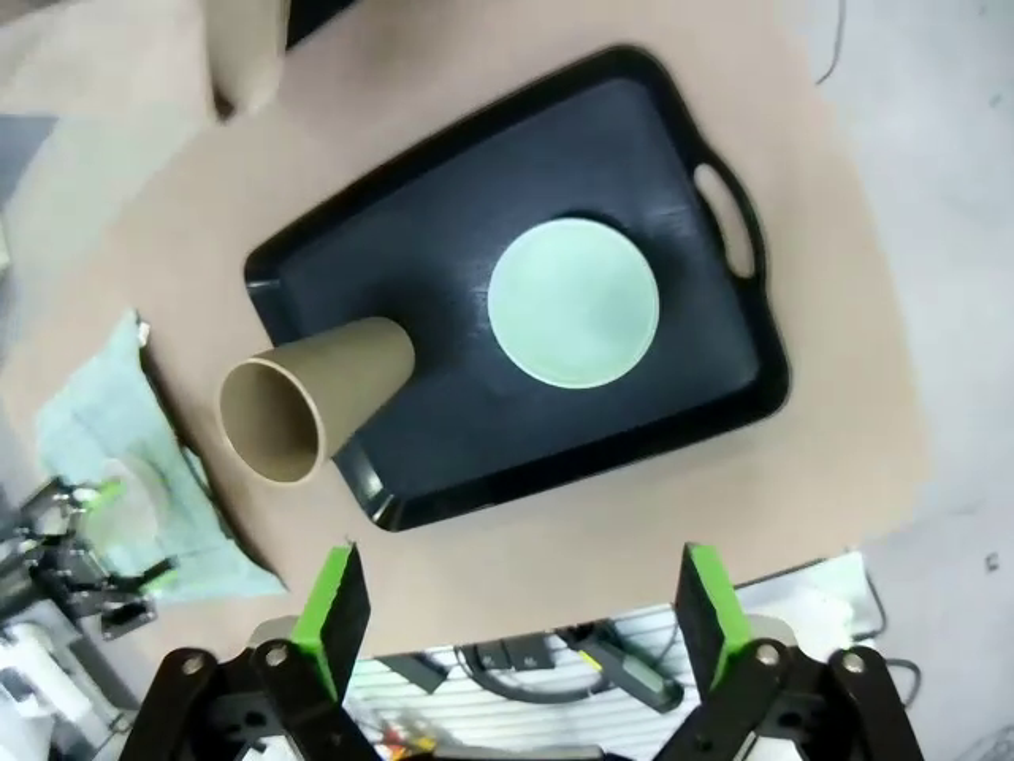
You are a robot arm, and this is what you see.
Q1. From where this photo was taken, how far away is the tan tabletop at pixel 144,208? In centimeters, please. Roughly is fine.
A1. It's roughly 50 cm from the lens.

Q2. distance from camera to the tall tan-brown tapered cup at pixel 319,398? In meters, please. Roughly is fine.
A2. Estimated at 0.32 m.

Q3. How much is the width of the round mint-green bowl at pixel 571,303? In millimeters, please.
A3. I'd say 113 mm.

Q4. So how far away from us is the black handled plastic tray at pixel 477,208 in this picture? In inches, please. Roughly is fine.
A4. 17 in from the camera.

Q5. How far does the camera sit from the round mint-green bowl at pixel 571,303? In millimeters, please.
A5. Depth: 380 mm.

